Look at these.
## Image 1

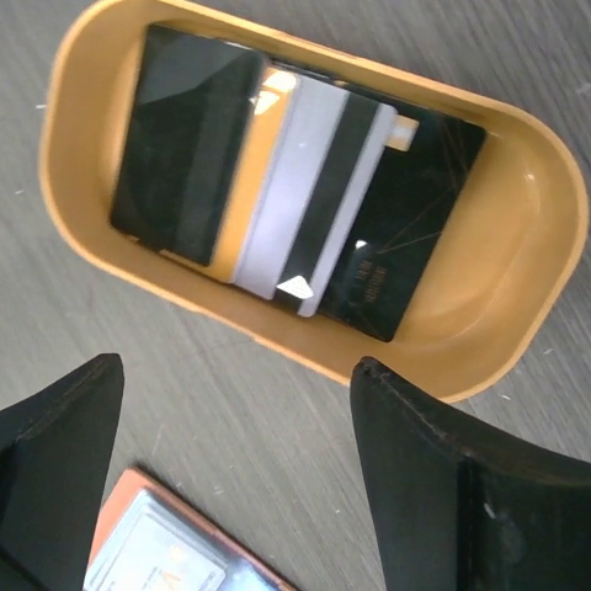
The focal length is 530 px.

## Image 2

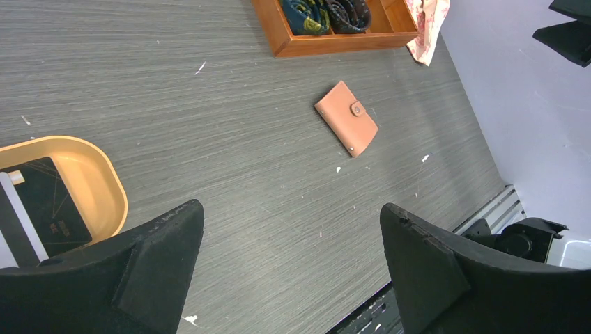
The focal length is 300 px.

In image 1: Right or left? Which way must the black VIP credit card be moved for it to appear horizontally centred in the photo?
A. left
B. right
B. right
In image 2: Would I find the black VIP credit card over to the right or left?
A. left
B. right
A. left
